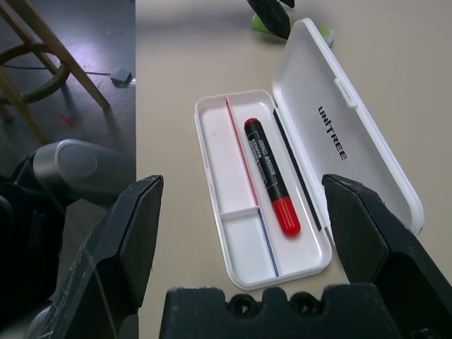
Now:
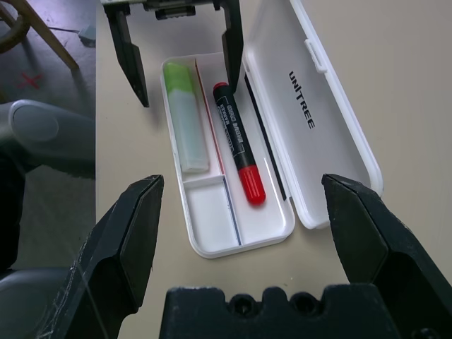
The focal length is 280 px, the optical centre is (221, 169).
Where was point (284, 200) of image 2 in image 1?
[319, 230]
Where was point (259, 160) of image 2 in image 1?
[292, 192]
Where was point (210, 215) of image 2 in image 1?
[246, 246]
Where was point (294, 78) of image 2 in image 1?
[323, 113]
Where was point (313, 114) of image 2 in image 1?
[344, 147]
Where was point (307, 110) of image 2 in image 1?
[338, 142]
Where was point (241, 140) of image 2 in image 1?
[273, 173]
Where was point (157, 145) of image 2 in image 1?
[193, 179]
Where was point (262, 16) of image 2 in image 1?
[289, 58]
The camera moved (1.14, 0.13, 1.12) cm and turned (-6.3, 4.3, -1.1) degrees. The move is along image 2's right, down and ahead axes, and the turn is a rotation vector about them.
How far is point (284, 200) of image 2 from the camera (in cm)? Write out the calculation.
Match in image 1: (319, 230)
Lens distortion: small
Corrected for the turn = (319, 230) rotated by (6.3, -4.3, 1.1) degrees = (294, 199)
Parallax in x = 294 - 284 = 10 px
Pixels from centre = 294 - 221 = 73 px
Depth = (focal length * move right - pixels from centre * move ahead) / parallax = (280 * 1.14 - 73 * 1.12) / 10 = (319.2 - 81.76) / 10 = 237.44 / 10 = 23.7 cm
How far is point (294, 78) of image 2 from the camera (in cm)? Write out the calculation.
Match in image 1: (323, 113)
Lens distortion: small
Corrected for the turn = (323, 113) rotated by (6.3, -4.3, 1.1) degrees = (304, 84)
Parallax in x = 304 - 294 = 10 px
Pixels from centre = 304 - 221 = 83 px
Depth = (focal length * move right - pixels from centre * move ahead) / parallax = (280 * 1.14 - 83 * 1.12) / 10 = (319.2 - 92.96) / 10 = 226.24 / 10 = 22.6 cm
